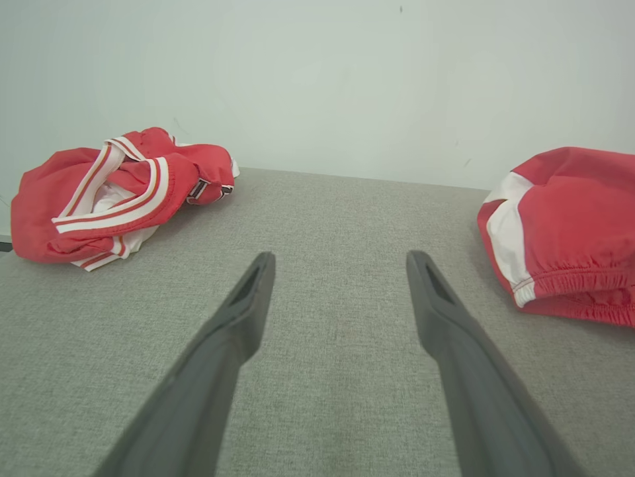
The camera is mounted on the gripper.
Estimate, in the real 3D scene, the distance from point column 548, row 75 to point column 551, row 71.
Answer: 0.8 centimeters
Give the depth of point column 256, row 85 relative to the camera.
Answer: 61.8 centimeters
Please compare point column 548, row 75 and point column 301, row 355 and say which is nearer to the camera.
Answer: point column 301, row 355
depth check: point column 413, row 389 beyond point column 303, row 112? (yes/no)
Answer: no
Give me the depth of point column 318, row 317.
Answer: 24.0 centimeters
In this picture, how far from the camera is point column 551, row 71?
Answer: 56.0 centimeters
